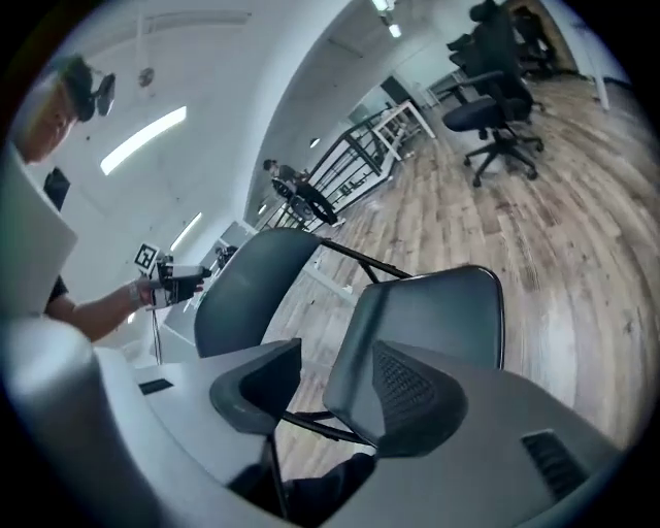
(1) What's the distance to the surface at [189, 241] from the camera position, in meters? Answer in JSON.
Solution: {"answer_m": 3.583}
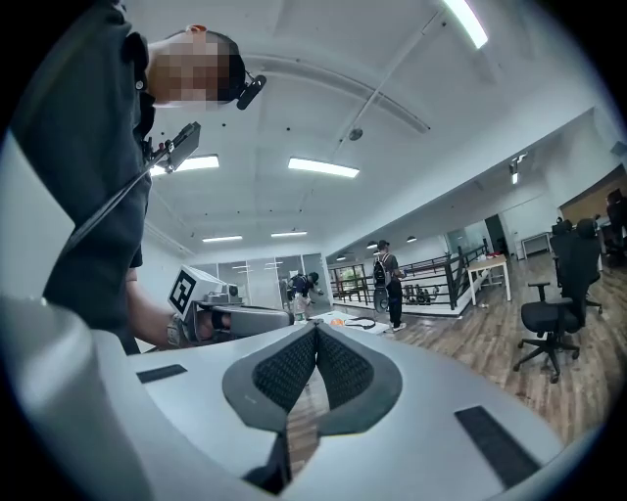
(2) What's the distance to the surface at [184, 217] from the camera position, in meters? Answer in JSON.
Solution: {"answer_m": 3.691}
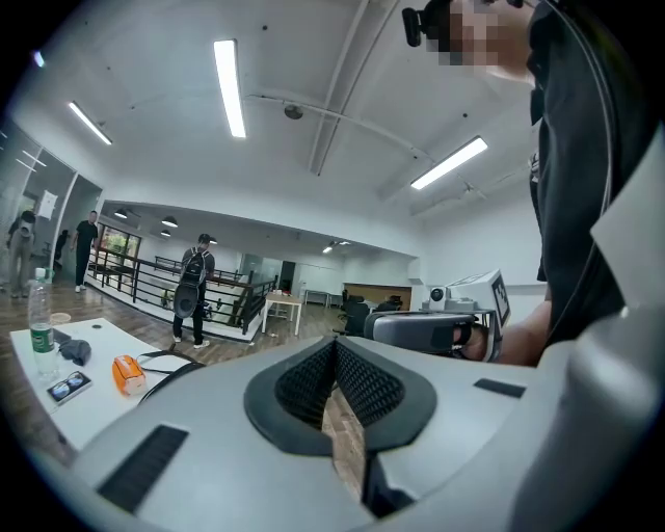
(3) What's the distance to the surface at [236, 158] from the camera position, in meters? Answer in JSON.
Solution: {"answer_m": 2.495}
